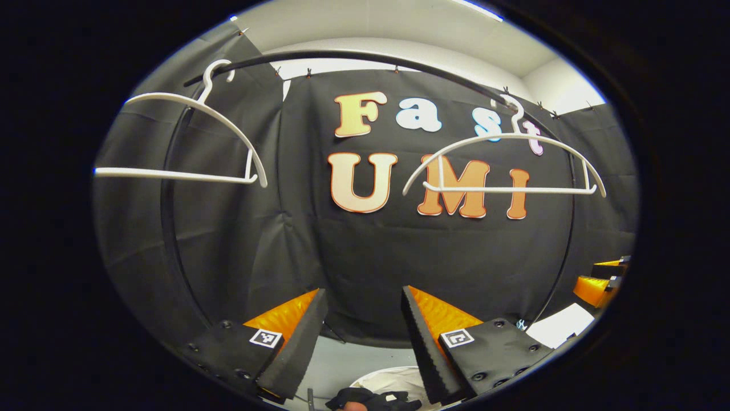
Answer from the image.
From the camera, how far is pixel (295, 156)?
91.2 cm
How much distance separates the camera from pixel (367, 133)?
84.0 cm
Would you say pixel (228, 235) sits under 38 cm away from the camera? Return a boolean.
False
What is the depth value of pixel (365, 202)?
82.5 cm
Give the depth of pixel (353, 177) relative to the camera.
84.2 cm
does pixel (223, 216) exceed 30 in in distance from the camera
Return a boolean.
False
